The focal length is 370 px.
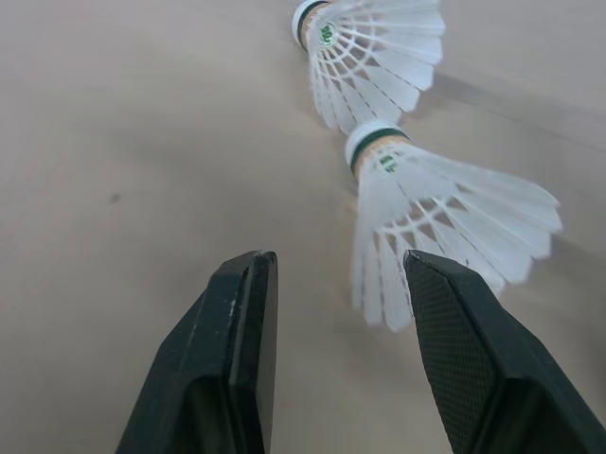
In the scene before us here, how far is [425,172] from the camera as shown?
0.147m

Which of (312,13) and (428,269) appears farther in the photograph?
(312,13)

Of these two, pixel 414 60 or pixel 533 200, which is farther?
pixel 414 60

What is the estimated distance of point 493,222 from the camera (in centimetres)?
14.0

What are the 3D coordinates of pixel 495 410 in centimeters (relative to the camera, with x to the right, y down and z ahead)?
(3.1, 3.0, 6.0)

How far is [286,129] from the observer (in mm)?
182

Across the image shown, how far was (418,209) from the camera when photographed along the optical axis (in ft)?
0.486

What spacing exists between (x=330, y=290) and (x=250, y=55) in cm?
15.0

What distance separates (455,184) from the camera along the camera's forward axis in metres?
0.148

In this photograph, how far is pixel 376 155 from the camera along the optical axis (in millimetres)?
146

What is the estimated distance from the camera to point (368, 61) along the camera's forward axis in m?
0.191

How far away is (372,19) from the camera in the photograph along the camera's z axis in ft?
0.613

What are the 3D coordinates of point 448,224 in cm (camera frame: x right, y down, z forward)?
(5.7, -0.1, 14.6)

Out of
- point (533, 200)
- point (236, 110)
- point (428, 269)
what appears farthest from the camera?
point (236, 110)

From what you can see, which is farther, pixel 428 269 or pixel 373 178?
pixel 373 178

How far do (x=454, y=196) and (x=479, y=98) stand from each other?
0.098m

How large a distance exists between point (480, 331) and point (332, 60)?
0.166 metres

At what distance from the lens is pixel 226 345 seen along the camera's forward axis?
6.0 centimetres

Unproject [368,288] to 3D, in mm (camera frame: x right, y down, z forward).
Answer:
(23, 22, 133)

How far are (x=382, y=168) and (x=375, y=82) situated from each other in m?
0.066

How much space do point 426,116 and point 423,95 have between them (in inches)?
0.68

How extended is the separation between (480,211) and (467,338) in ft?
0.297

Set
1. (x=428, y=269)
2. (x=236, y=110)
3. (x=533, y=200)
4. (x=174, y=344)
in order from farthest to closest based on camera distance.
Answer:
(x=236, y=110), (x=533, y=200), (x=428, y=269), (x=174, y=344)
